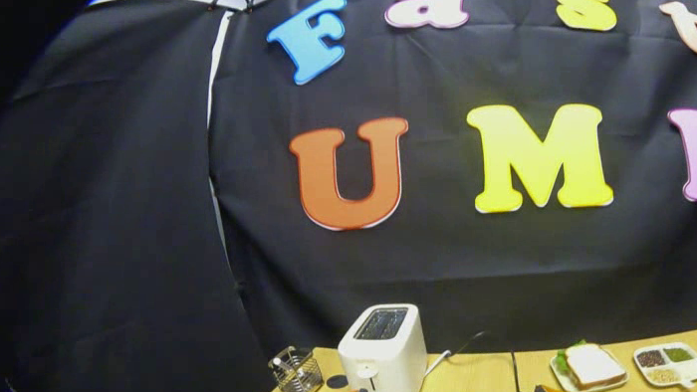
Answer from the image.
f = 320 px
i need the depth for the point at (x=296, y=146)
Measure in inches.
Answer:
Maybe 34in.
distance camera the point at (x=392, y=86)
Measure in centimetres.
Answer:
Somewhere near 78cm.
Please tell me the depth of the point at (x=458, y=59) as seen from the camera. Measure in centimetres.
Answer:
Close to 72cm.
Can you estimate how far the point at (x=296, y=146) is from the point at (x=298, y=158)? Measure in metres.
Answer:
Around 0.04m, point to point.
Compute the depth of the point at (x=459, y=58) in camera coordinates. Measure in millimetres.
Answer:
Estimated at 717mm.
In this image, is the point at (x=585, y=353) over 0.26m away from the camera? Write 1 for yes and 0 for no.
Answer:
1
